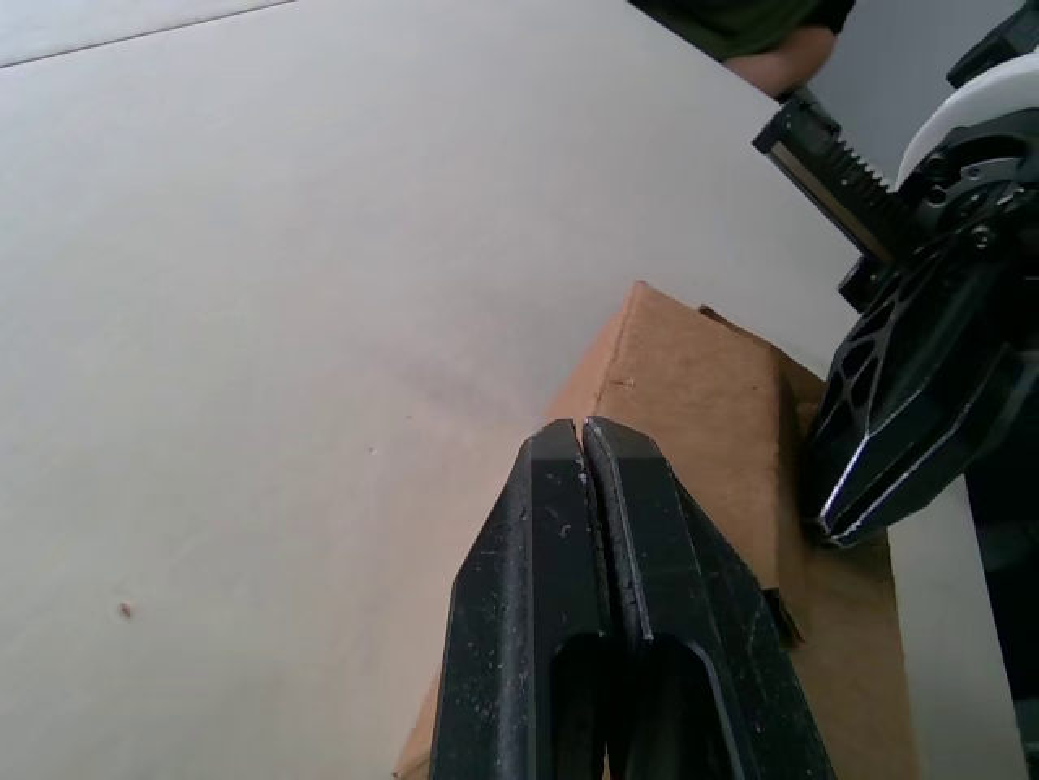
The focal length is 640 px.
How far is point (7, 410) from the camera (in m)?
0.137
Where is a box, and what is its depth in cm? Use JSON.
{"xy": [726, 405], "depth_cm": 11.9}
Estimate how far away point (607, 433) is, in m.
0.089
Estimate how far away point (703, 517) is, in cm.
7.1
